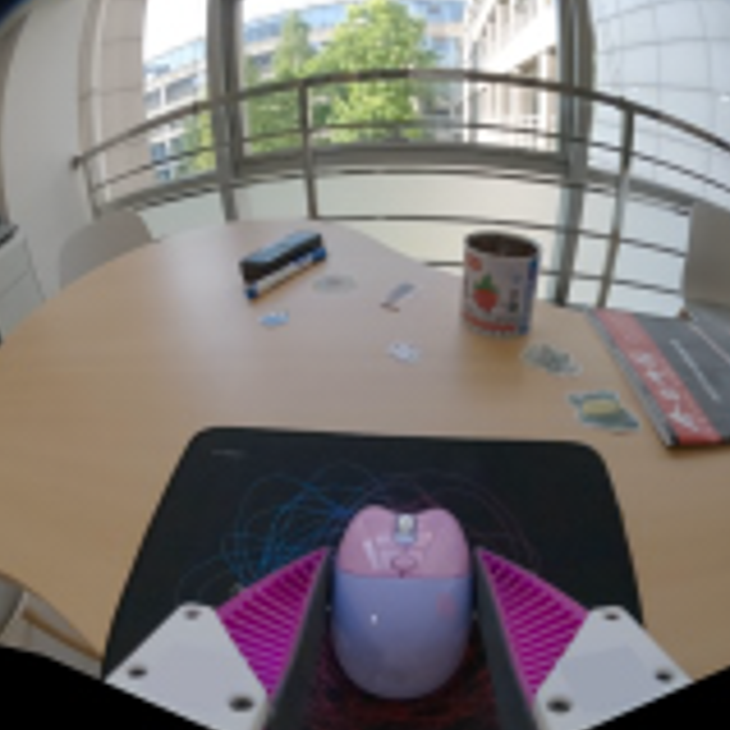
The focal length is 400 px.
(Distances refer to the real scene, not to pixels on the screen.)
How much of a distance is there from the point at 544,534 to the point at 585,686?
155 mm

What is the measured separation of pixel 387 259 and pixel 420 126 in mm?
1229

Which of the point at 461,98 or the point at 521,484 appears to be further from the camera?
the point at 461,98

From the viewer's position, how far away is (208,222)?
5.902ft

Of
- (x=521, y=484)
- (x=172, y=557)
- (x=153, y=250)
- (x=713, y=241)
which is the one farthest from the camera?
(x=713, y=241)

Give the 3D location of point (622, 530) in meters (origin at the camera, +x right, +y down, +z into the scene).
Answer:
(0.154, 0.097, 0.190)

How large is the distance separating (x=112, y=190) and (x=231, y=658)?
242.0 cm

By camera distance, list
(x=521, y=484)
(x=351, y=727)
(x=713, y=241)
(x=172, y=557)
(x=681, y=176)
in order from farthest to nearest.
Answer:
(x=681, y=176) → (x=713, y=241) → (x=521, y=484) → (x=172, y=557) → (x=351, y=727)

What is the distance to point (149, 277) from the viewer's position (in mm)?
610

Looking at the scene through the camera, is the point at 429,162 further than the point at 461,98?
Yes

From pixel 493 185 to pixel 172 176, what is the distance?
1521mm

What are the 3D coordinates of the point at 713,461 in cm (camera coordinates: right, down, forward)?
(27.3, 6.8, 21.9)

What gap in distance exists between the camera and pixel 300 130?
1.41 meters

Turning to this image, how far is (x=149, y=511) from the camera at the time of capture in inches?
9.11

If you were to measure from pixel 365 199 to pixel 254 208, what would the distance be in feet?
1.76

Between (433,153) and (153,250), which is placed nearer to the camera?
(153,250)

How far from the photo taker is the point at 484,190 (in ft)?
4.97

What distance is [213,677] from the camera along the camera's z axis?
0.212 ft

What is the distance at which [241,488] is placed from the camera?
0.24 meters

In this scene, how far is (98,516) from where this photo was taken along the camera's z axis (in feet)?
0.74

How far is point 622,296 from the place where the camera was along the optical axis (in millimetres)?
1581

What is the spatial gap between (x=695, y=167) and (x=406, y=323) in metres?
1.82

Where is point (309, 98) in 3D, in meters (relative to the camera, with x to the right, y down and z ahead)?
(-0.247, -1.091, 1.355)
